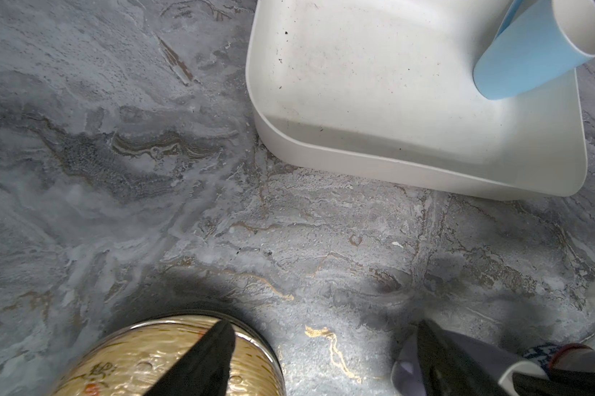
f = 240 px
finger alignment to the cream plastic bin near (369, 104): right: 5.4 centimetres, up: 5.3 centimetres
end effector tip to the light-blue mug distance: 34.0 centimetres
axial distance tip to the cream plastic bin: 24.3 centimetres
